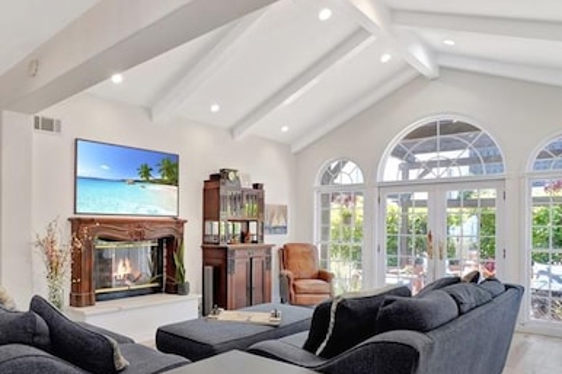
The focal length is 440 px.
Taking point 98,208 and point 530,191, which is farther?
point 530,191

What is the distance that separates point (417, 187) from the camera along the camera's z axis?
6832mm

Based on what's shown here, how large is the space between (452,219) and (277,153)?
9.91 feet

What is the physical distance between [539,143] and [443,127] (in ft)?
4.10

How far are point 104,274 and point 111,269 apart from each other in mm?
113

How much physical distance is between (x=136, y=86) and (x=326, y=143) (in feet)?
12.0

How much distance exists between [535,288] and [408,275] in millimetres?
1625

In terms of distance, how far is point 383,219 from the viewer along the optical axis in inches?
280

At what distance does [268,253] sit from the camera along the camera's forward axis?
6.90 meters

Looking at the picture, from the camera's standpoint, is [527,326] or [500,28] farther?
[527,326]

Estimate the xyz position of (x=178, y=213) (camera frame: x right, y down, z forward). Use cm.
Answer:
(-144, 37, 595)

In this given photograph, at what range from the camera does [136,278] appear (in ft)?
17.8

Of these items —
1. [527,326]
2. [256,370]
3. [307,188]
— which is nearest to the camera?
[256,370]

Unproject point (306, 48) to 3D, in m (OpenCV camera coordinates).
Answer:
(0.29, -1.66, 5.53)

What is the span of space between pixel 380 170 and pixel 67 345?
5.90 m

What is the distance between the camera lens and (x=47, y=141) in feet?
15.3

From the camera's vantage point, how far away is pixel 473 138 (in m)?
6.49

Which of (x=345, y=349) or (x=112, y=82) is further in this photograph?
(x=112, y=82)

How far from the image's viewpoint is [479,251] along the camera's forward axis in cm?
626

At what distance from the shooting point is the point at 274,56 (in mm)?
5434

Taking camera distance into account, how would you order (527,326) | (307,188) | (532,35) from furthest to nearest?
(307,188)
(527,326)
(532,35)

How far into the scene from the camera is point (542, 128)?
19.5ft

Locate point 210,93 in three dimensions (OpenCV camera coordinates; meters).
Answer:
(-0.95, -1.21, 5.81)
